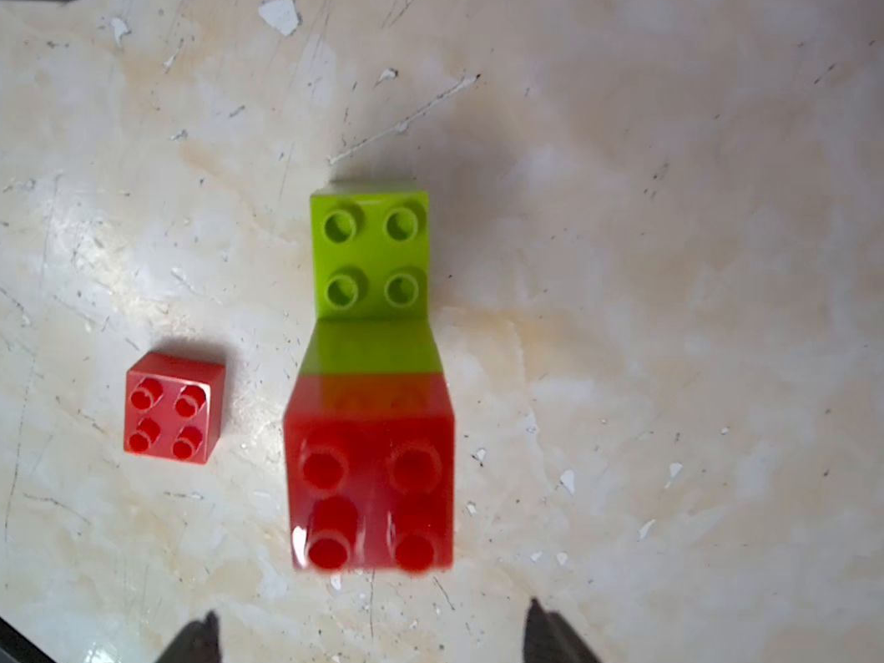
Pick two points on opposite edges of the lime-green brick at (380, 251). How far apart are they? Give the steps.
Actual size ≈ 3.1 cm
Endpoints: (313, 253), (428, 251)
Size in the image = √((428 − 313)² + (253 − 251)²) = 115 px
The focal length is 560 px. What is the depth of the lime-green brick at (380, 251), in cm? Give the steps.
Distance from the camera = focal length × actual size ÷ size in the image = 560 × 3.1 ÷ 115 = 15.1 cm
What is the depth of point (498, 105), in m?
0.196
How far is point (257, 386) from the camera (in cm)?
22.5
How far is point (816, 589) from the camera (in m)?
0.247
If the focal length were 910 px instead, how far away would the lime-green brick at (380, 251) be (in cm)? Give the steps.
Distance from the camera = focal length × actual size ÷ size in the image = 910 × 3.1 ÷ 115 = 24.5 cm
